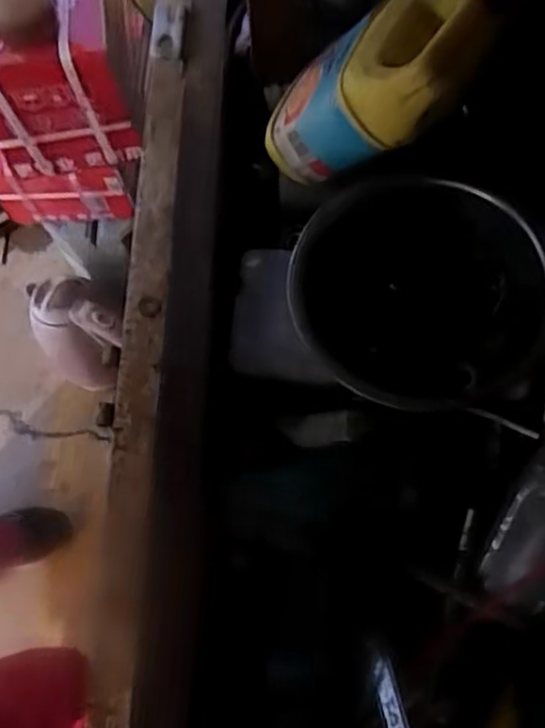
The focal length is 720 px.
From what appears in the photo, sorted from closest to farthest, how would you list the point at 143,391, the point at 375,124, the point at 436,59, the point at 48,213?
the point at 436,59 < the point at 375,124 < the point at 143,391 < the point at 48,213

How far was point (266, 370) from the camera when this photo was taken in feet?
1.864

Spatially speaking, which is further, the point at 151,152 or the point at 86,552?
the point at 86,552

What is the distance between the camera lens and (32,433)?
50.57 inches

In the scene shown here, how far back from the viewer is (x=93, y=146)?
1.008m

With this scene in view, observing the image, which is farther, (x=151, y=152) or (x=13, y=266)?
(x=13, y=266)

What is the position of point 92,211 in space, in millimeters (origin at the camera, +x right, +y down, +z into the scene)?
(-271, -233, 1138)

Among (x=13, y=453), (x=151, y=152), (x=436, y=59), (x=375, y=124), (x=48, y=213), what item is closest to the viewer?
(x=436, y=59)

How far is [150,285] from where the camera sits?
0.650m

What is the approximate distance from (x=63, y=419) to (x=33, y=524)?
7.34 inches

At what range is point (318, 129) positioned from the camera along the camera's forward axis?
0.524 m

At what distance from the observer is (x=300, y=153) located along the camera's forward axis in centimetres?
55.4

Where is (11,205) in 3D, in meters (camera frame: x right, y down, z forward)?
(-0.387, -0.237, 1.130)

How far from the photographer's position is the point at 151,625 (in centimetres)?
51.2

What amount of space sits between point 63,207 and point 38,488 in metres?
0.467

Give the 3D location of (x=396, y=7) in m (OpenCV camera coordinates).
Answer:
(0.082, -0.232, 0.467)

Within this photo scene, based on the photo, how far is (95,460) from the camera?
1243mm

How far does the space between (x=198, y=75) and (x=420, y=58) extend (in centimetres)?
26.9

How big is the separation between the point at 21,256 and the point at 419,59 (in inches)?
45.08

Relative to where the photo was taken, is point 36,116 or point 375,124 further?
point 36,116

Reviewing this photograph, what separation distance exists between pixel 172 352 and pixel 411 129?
28.2 centimetres

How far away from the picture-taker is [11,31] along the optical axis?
0.863 metres

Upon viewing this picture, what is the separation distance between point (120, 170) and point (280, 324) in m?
0.574
